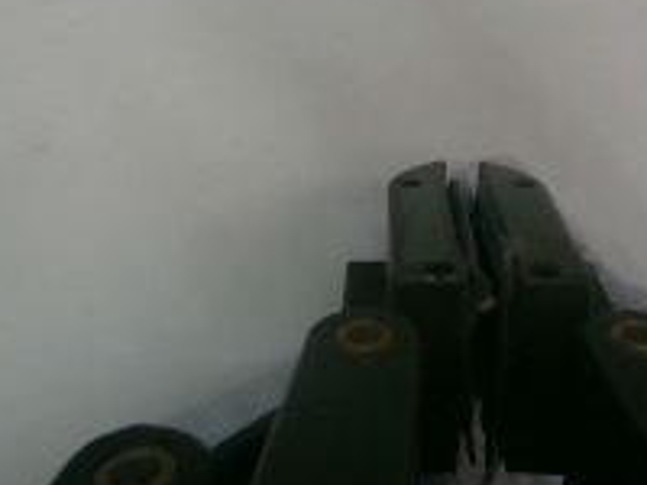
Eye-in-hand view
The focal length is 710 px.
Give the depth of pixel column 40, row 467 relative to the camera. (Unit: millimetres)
89 mm
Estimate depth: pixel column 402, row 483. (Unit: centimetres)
5.5 cm
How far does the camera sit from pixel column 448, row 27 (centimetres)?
11.0 cm
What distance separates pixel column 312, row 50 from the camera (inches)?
4.2 in
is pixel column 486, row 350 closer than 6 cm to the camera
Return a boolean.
False
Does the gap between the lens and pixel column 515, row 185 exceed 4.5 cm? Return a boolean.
True
